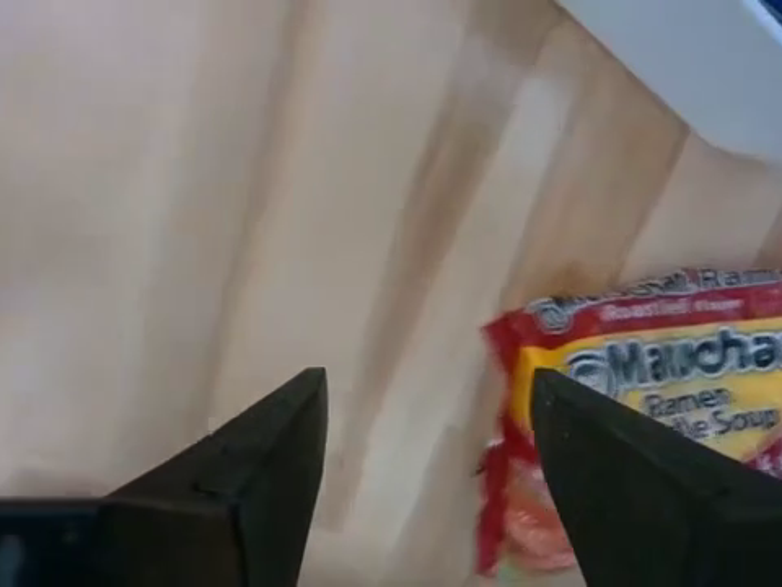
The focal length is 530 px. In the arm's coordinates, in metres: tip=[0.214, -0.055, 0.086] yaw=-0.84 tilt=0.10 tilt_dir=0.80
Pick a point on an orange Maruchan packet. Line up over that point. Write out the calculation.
Orange Maruchan packet: pixel (724, 349)
Where the gripper would land: (412, 287)
Gap right in the image ≈ 0.104 m
Gap up in the image ≈ -0.016 m
Image right, in the arm's axes = (cos(yaw), sin(yaw)) = (cos(-0.84), sin(-0.84)) = (0.667, -0.745)
Image up, in the arm's axes = (-sin(yaw), cos(yaw)) = (0.745, 0.667)
Move = gap right × image right + gap up × image up = 0.104 × (0.667, -0.745) + (-0.016) × (0.745, 0.667) = (0.057, -0.088) m
Goal = tip + move = (0.214, -0.055) + (0.057, -0.088) = (0.271, -0.143) m
Distance to move = √(0.057² + (-0.088)²) = 0.105 m
Already lined up (within 0.02 m)? 0.105 ≥ 0.02, so no
